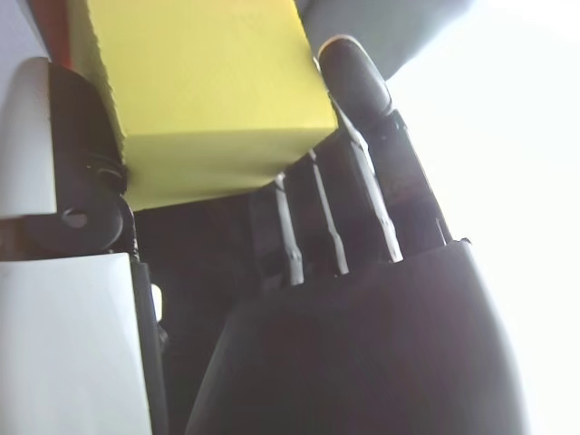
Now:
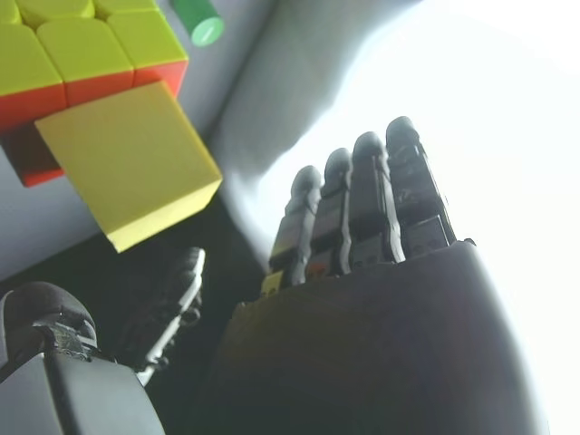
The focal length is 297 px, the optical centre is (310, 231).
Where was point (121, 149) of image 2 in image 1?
out of view
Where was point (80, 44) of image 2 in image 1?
out of view
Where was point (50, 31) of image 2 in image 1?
out of view
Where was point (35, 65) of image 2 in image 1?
out of view
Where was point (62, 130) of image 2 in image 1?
out of view
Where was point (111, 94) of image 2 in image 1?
out of view
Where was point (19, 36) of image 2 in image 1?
out of view
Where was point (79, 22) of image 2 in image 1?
out of view
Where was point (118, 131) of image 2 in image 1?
out of view
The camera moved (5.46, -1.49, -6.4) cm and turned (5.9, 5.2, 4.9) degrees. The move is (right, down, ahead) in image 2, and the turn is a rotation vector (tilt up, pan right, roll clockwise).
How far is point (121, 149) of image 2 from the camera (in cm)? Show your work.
Match in image 1: out of view, so can't triangulate
Estimated depth ~ 14.2 cm
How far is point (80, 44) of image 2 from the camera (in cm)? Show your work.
Match in image 1: out of view, so can't triangulate
Estimated depth ~ 12.9 cm
